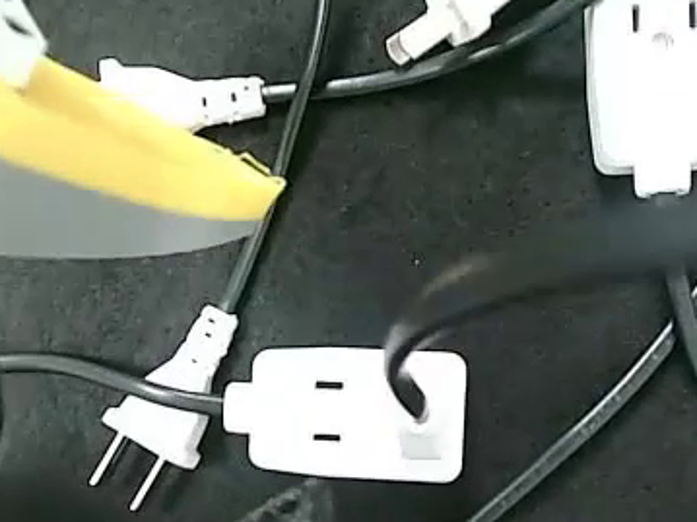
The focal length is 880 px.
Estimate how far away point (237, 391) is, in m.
0.21
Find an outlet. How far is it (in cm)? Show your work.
Position in the image: (340, 416)
Endpoints: (223, 406), (464, 419)
Span in the image = √((464 − 223)² + (419 − 406)²) = 241 px
Actual span ≈ 5.7 cm
Distance from the camera = focal length × actual span / span in the image = 880 × 5.7 / 241 = 20.8 cm
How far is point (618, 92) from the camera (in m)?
0.19
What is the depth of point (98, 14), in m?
0.23
